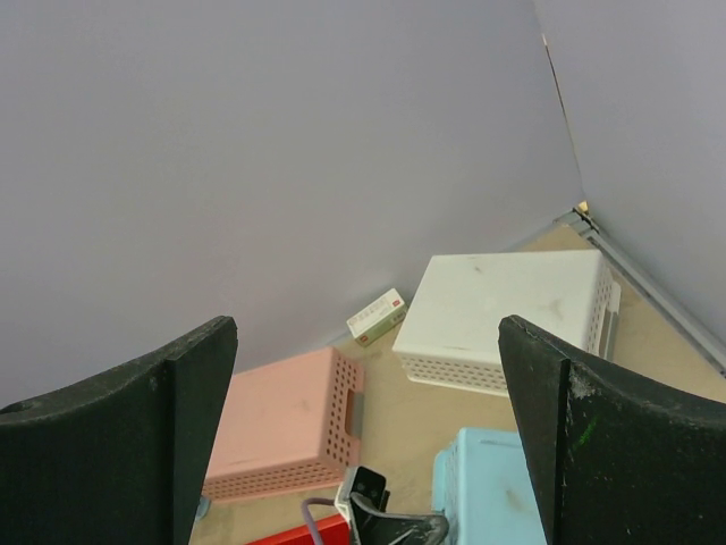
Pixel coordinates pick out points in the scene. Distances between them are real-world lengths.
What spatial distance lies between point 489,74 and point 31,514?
68.9 centimetres

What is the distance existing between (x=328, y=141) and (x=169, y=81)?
222mm

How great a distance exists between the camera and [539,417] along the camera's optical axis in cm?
11.4

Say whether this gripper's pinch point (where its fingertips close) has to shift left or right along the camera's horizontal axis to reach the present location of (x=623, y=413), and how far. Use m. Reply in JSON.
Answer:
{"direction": "right", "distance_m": 0.044}

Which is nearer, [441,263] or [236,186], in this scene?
[236,186]

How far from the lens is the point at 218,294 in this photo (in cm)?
79.2

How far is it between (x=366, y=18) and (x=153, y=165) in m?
0.358

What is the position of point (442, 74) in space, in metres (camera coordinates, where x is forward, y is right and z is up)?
(0.622, 0.102, 0.286)

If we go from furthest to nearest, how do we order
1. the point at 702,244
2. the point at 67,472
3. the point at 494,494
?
the point at 702,244 > the point at 494,494 > the point at 67,472

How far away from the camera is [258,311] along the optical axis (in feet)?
2.728

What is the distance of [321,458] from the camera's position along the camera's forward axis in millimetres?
618

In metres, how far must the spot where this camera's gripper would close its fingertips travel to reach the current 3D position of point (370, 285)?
0.689

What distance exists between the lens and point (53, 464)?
0.221 ft

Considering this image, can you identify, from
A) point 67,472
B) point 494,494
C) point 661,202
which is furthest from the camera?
point 661,202

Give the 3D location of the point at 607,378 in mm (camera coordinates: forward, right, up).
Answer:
(88, 47, -20)

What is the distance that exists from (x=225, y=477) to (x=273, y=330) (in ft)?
0.910

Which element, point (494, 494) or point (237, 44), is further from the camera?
point (237, 44)

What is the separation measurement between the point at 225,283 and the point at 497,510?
23.08 inches

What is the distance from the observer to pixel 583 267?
0.593m

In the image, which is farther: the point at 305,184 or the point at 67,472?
the point at 305,184

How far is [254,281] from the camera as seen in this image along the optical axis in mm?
787

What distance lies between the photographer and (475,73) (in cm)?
62.8

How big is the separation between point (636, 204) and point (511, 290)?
0.203 metres

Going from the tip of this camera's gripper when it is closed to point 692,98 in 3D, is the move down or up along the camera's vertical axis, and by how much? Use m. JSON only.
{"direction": "up", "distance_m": 0.173}

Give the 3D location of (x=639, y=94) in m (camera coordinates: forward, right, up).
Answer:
(0.457, 0.279, 0.191)

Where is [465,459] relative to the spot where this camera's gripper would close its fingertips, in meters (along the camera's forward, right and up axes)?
(0.223, 0.081, -0.136)

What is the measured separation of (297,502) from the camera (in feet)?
2.216
